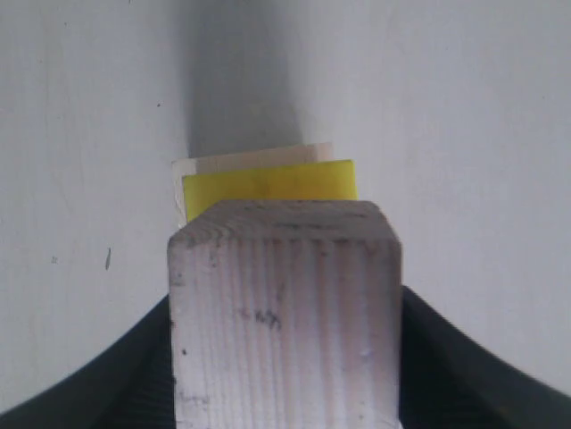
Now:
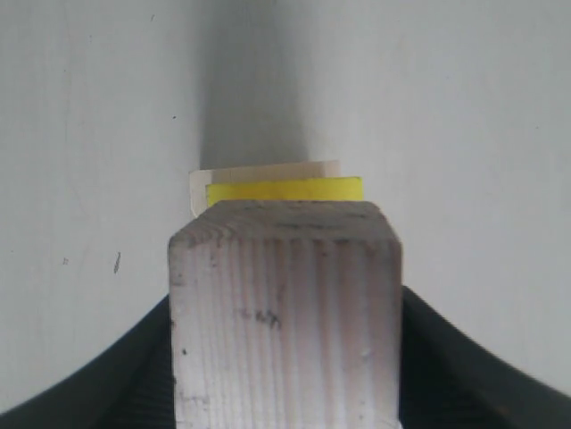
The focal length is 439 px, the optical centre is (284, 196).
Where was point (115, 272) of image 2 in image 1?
[106, 268]
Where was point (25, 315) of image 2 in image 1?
[16, 316]
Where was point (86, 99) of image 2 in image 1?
[65, 91]
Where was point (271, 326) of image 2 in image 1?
moved
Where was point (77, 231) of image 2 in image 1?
[64, 228]
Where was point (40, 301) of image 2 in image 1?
[31, 302]
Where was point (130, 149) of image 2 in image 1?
[114, 141]
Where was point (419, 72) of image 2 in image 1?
[413, 46]
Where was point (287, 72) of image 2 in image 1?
[274, 52]
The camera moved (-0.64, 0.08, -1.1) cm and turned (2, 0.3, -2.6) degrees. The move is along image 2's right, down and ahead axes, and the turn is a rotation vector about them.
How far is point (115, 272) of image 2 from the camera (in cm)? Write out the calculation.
Match in image 1: (106, 268)
Lens distortion: small
With the camera's turn undone = (106, 268) rotated by (-2, -0.3, 2.6) degrees = (99, 276)
Disparity in x = 99 - 115 = -16 px
Pixels from centre = 99 - 284 = -185 px
Depth = (focal length * move right - pixels from centre * move ahead) / disparity = (439 * (-0.64) - (-185) * (-1.1)) / (-16) = (-280.96 - 203.5) / (-16) = -484.46 / (-16) = 30.3 cm
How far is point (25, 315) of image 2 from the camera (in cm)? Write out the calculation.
Match in image 1: (16, 316)
Lens distortion: small
With the camera's turn undone = (16, 316) rotated by (-2, -0.3, 2.6) degrees = (5, 320)
Disparity in x = 5 - 25 = -20 px
Pixels from centre = 5 - 284 = -279 px
Depth = (focal length * move right - pixels from centre * move ahead) / disparity = (439 * (-0.64) - (-279) * (-1.1)) / (-20) = (-280.96 - 306.9) / (-20) = -587.86 / (-20) = 29.4 cm
